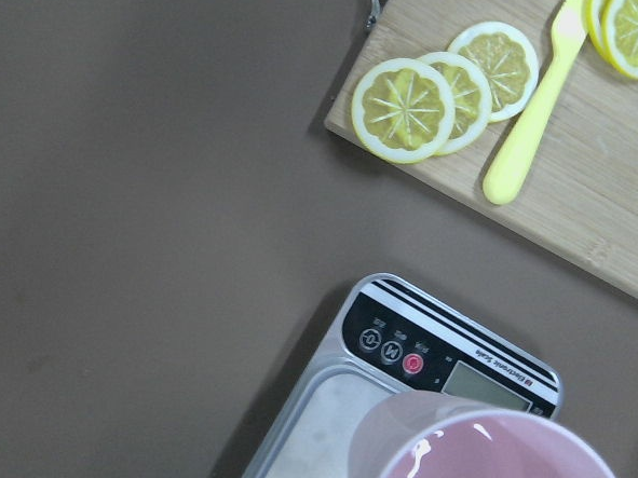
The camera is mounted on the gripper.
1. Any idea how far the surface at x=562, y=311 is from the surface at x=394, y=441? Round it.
8 in.
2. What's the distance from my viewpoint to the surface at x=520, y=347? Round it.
13 in.
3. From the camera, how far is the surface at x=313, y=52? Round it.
12 in.
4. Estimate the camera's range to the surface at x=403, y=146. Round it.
11 in.
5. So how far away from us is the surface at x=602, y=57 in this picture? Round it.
12 in.
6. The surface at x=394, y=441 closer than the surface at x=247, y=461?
Yes.
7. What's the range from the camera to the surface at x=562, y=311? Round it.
13 in.
